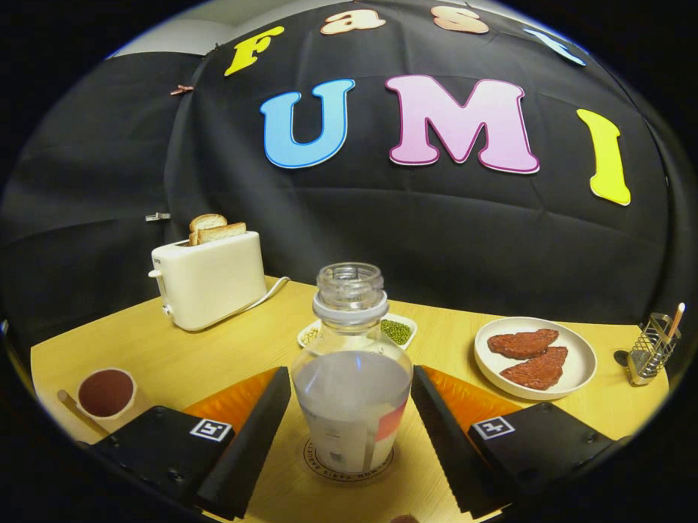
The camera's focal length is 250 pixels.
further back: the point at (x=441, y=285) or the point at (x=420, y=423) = point at (x=441, y=285)
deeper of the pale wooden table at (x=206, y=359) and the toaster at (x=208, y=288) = toaster
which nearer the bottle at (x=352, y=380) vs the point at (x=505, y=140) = bottle at (x=352, y=380)
